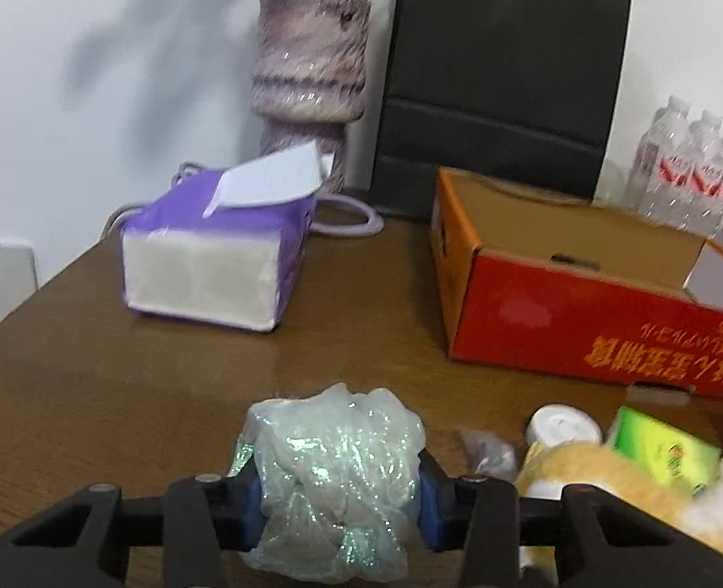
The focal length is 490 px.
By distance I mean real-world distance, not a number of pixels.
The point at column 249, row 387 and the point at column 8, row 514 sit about 14.0 cm from each other.
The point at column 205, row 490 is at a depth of 9.3 cm.
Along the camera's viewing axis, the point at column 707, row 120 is 53.8 cm out.
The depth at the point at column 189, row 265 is 27.6 cm.
